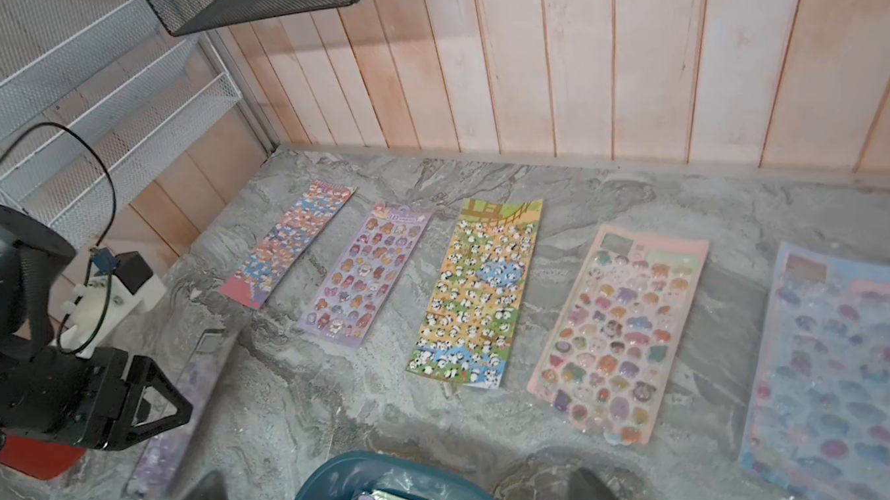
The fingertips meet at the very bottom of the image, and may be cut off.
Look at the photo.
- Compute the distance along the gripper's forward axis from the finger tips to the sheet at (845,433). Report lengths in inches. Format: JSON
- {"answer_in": 5.8}
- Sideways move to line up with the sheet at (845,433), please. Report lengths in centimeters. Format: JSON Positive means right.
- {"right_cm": 29.0}
